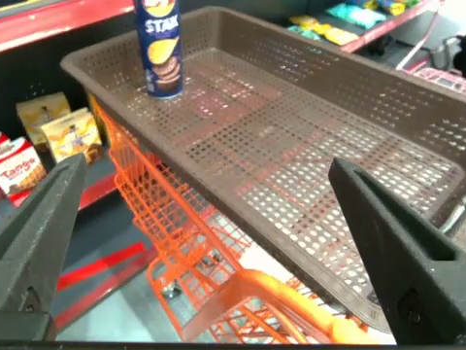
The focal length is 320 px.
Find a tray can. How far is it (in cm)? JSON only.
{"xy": [160, 49], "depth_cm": 47.8}
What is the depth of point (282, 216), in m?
0.386
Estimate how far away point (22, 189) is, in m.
0.751
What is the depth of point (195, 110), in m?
0.514
